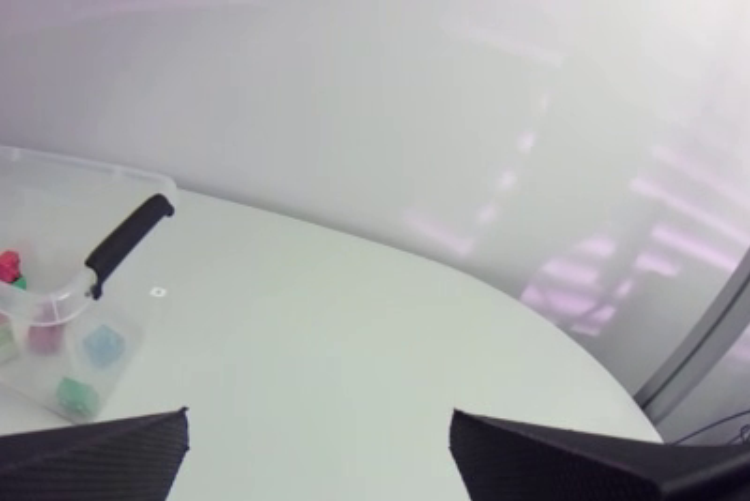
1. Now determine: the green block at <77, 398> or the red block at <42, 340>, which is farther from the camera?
The green block.
